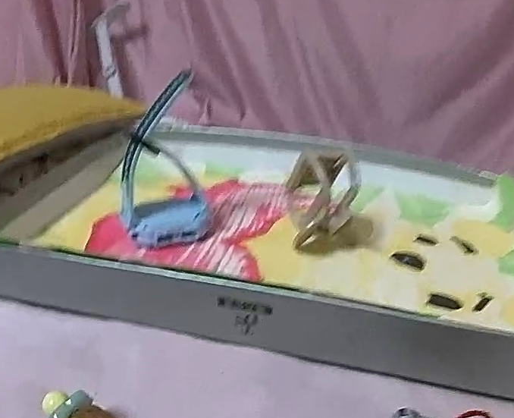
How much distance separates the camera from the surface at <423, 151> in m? Depth: 1.27 m.
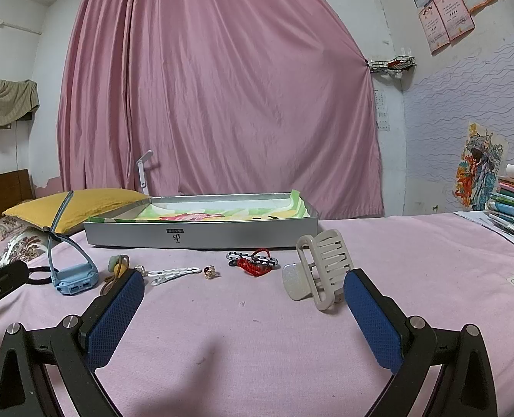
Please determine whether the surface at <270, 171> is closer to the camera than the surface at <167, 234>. no
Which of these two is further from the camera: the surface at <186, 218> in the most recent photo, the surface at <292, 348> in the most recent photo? The surface at <186, 218> in the most recent photo is further.
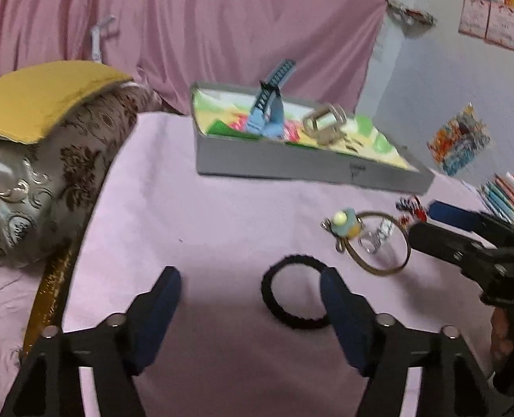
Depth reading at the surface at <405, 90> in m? Close to 1.18 m.
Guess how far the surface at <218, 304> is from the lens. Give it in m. Depth: 0.12 m.
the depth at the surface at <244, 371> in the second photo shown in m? Maybe 0.12 m.
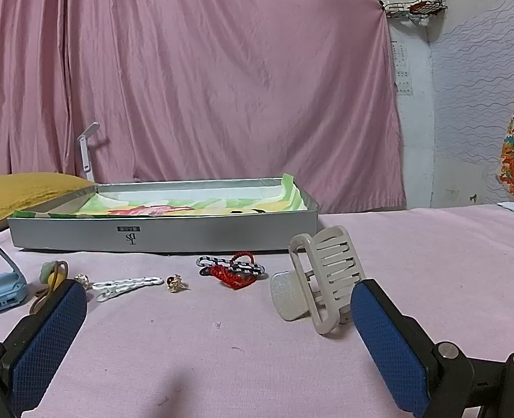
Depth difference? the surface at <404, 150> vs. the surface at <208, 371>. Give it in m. Close to 1.23 m.
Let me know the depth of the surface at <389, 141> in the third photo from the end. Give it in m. Depth: 1.29 m.
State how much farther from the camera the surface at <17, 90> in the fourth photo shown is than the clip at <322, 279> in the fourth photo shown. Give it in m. Roughly 1.16 m.
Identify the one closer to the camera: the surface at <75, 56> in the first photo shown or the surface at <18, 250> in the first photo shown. The surface at <18, 250> in the first photo shown is nearer.
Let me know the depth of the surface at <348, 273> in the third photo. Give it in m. The camera is 0.17 m from the surface at <348, 273> in the third photo.
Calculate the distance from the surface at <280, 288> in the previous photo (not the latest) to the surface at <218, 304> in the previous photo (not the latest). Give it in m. Around 0.04 m.
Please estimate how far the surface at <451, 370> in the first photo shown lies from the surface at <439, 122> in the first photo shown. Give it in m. Somewhere around 1.17 m.
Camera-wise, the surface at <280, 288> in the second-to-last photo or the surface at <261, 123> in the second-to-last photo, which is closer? That would be the surface at <280, 288> in the second-to-last photo.
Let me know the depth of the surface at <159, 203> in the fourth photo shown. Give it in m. Close to 0.50 m.
